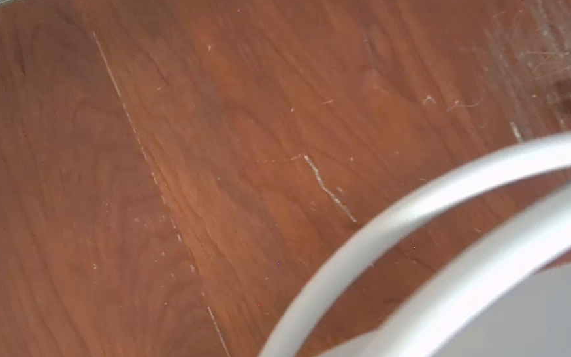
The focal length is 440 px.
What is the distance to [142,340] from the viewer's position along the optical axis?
0.24 meters

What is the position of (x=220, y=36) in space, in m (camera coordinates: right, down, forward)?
(-0.045, -0.085, 0.307)

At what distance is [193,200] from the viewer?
0.883 feet

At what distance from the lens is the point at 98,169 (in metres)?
0.26

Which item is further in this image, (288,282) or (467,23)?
(467,23)

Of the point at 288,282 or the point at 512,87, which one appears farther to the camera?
the point at 512,87

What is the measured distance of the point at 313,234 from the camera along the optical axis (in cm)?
28.0

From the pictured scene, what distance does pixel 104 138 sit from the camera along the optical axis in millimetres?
268

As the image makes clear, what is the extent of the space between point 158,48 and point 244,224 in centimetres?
12.1

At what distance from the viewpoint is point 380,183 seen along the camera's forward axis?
30.1 centimetres

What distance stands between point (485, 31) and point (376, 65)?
0.297ft

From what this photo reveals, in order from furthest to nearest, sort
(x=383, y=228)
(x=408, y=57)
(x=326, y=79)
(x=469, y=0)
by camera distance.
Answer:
1. (x=469, y=0)
2. (x=408, y=57)
3. (x=326, y=79)
4. (x=383, y=228)

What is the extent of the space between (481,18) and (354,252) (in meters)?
0.32

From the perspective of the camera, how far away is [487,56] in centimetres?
35.0

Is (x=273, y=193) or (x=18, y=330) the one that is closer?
(x=18, y=330)

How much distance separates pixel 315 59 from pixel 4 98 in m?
0.20

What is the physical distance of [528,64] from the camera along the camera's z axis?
0.36m

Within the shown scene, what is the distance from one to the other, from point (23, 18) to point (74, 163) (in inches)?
3.73

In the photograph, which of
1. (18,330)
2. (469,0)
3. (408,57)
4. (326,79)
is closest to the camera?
(18,330)

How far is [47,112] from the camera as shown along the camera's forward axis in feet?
0.87

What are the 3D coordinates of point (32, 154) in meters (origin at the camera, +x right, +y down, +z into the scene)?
(-0.152, -0.012, 0.255)

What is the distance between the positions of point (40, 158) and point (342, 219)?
0.19 metres

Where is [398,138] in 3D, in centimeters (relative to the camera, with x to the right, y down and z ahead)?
(7.4, -2.2, 31.4)
